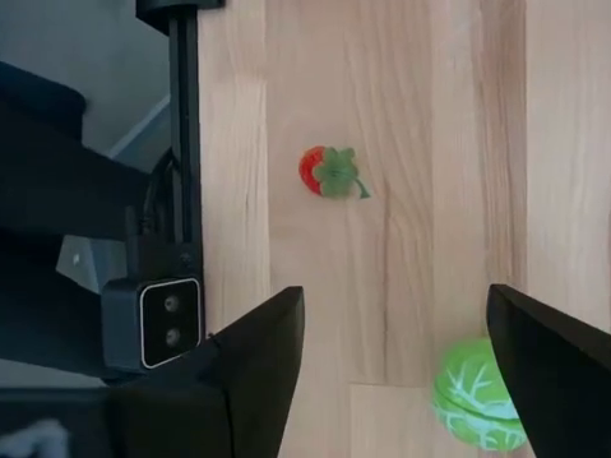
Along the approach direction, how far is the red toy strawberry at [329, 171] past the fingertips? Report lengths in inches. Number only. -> 4.5
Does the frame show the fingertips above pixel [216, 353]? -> yes
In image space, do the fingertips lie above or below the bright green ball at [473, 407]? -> above
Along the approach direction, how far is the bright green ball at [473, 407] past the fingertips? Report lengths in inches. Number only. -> 1.7
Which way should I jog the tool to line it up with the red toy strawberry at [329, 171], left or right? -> left
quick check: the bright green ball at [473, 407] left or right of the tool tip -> right
